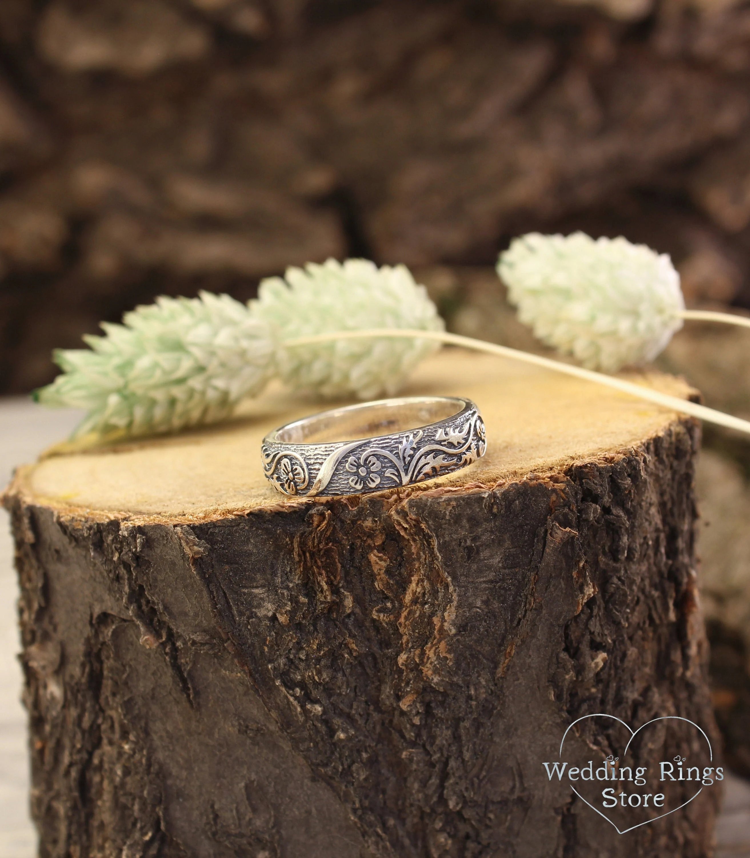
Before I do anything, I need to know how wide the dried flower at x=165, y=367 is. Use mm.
14 millimetres

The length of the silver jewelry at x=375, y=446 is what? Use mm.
20 millimetres

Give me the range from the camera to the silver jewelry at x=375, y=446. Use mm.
110 millimetres

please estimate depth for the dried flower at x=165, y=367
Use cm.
13.3 centimetres

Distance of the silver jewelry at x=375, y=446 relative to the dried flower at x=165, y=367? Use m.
0.034 metres

